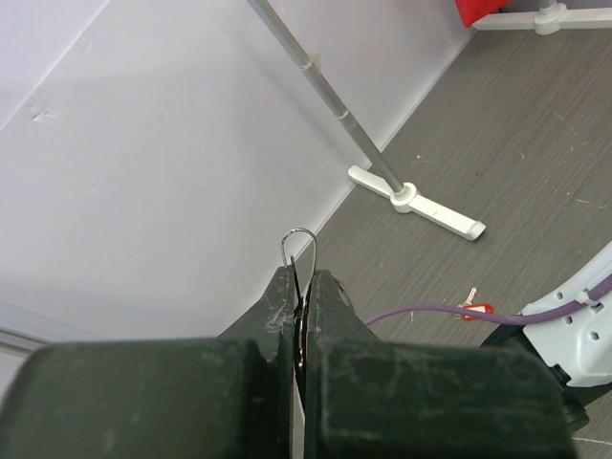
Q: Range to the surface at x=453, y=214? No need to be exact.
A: 26 in.
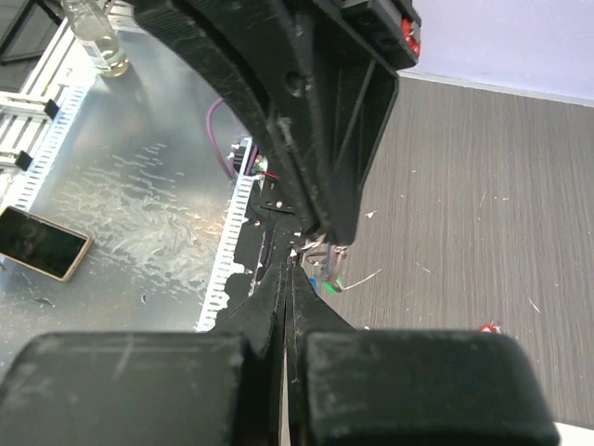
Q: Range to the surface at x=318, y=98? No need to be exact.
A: 5 in.
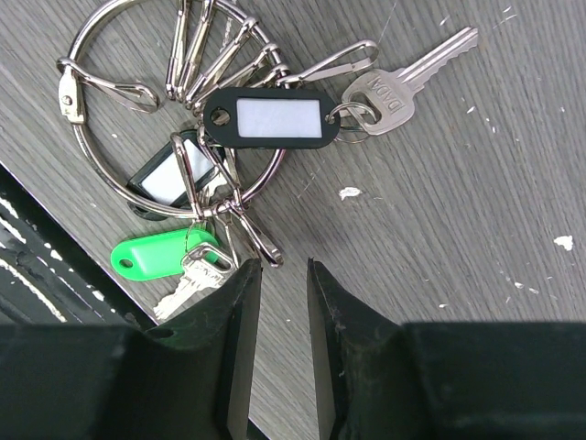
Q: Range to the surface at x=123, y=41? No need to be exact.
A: 5 in.
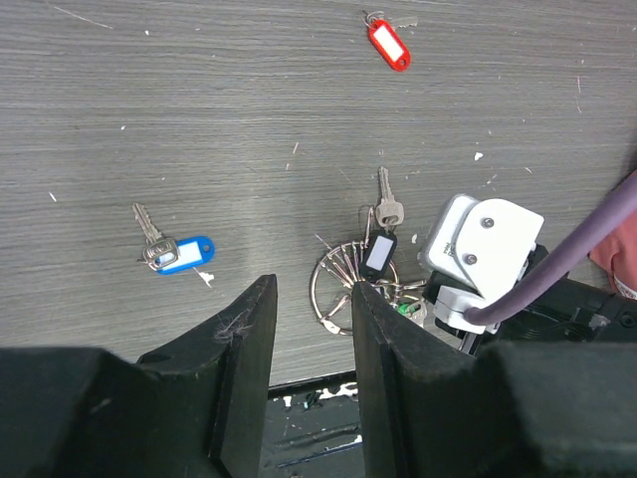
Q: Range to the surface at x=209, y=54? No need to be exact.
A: 12 in.
